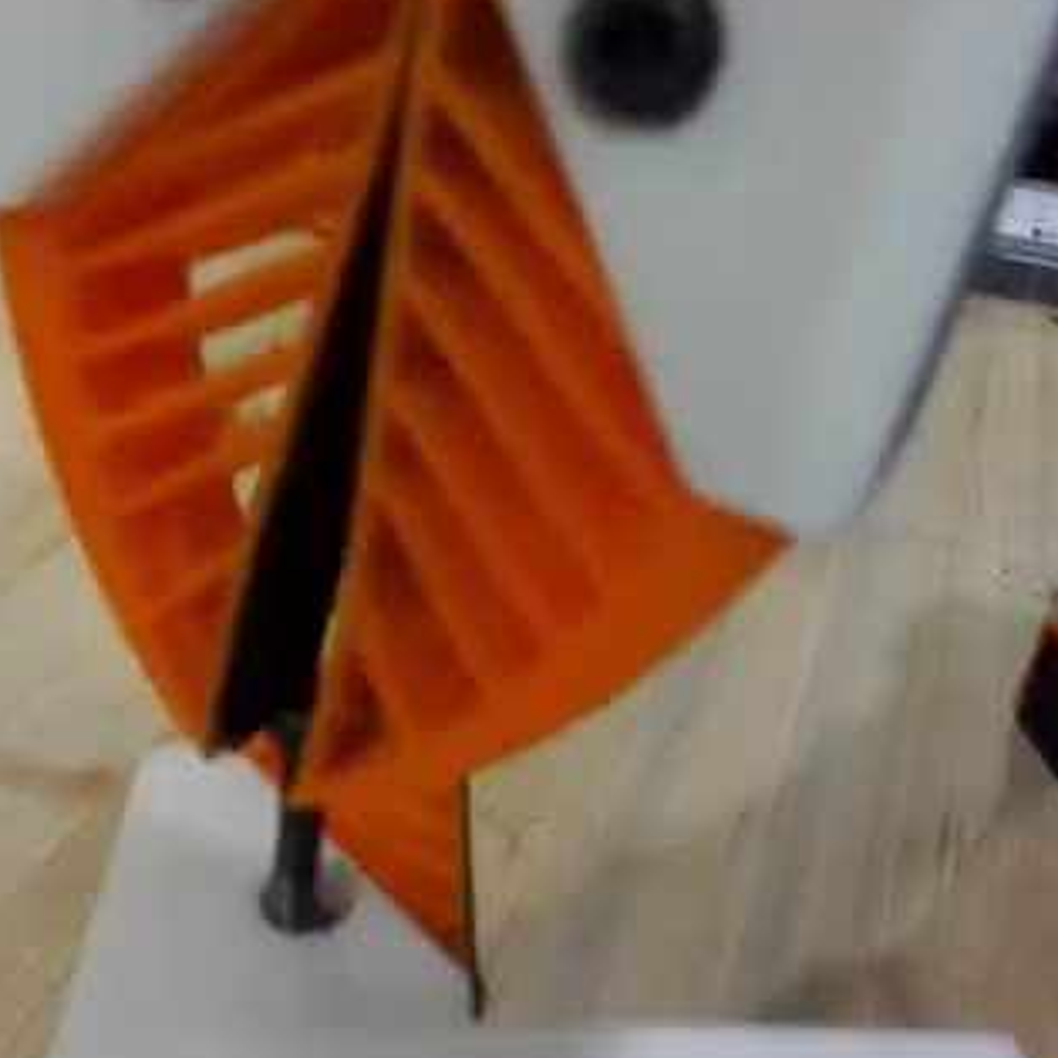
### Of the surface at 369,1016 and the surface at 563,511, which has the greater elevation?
The surface at 563,511

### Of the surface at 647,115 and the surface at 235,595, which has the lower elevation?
The surface at 235,595

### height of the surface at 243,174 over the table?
~25.0 centimetres

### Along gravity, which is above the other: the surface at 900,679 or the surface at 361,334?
The surface at 361,334

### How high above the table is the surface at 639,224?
~25.8 centimetres

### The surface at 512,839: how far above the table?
~0.0 centimetres

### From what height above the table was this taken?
~28.2 centimetres

